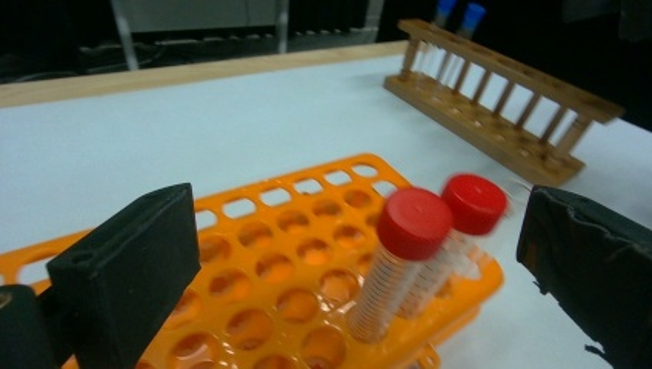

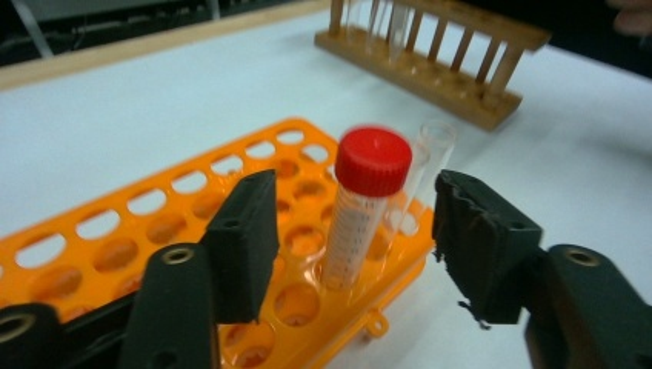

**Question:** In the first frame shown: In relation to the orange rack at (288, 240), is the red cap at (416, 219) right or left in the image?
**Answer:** right

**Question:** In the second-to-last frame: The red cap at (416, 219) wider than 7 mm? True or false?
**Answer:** true

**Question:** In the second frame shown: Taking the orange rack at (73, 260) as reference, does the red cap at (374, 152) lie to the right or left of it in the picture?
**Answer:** right

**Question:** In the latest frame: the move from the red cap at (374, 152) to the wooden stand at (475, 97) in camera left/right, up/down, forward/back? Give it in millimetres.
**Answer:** right: 137 mm, up: 79 mm, forward: 244 mm

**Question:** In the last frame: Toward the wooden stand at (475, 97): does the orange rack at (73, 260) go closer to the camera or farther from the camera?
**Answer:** farther

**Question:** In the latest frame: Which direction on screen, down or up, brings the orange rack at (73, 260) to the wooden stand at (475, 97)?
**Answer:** up

